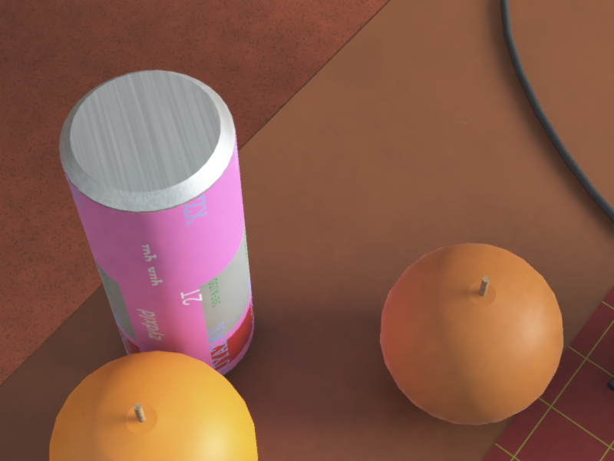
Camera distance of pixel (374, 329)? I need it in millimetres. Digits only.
431
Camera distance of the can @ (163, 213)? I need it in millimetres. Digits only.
309
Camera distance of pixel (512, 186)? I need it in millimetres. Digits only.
468
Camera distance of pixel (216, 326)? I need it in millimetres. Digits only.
381
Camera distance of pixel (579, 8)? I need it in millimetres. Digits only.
523
